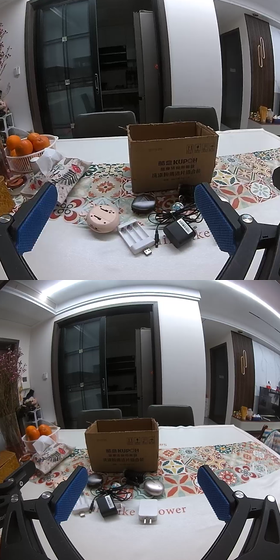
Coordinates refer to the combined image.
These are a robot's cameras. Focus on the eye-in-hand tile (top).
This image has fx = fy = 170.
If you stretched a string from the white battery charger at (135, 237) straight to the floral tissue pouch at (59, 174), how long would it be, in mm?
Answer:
264 millimeters
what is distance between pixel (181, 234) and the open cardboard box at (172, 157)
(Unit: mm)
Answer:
187 millimeters
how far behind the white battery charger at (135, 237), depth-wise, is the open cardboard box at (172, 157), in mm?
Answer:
107 millimeters
